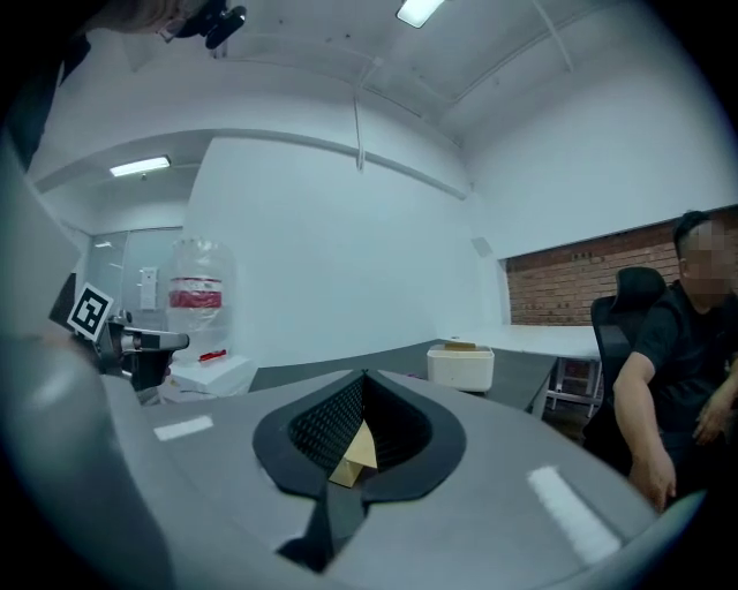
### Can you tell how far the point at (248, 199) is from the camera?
768 mm

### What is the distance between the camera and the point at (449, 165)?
1534 mm

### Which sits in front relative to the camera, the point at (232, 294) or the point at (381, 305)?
the point at (232, 294)

